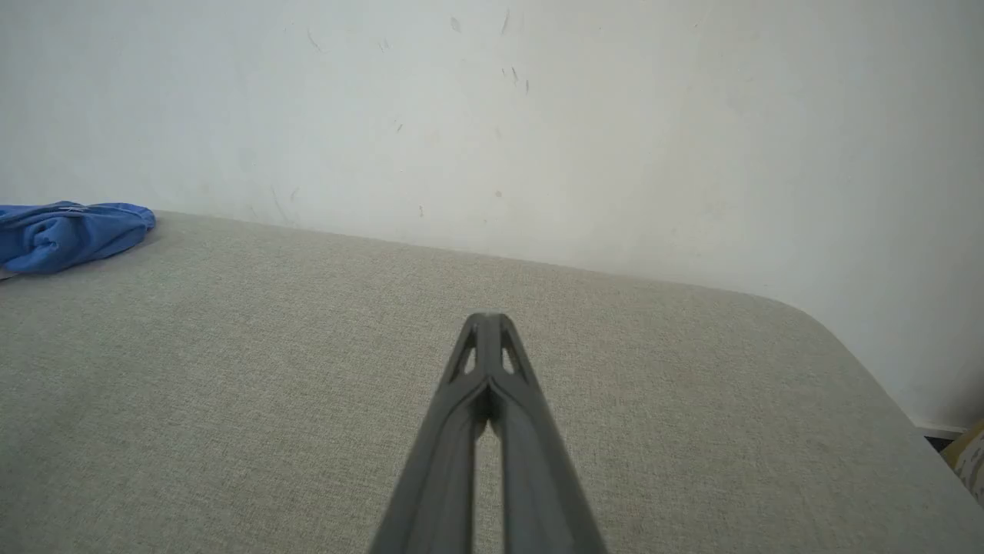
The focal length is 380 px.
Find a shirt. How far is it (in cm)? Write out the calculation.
Position in the image: (74, 230)
Edge pixels: (75, 203), (79, 265)
Span in pixels = √((79 - 75)² + (265 - 203)²) = 62 px
True span ≈ 6.8 cm
Distance from the camera = focal length · true span / span in pixels = 380 · 6.8 / 62 = 41.7 cm
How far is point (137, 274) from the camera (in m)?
0.390
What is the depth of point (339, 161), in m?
0.602
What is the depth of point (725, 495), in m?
0.240
